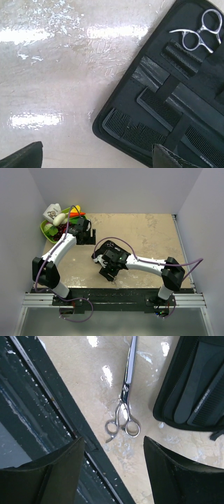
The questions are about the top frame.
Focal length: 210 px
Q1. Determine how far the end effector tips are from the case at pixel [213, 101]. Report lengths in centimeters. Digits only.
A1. 22.1

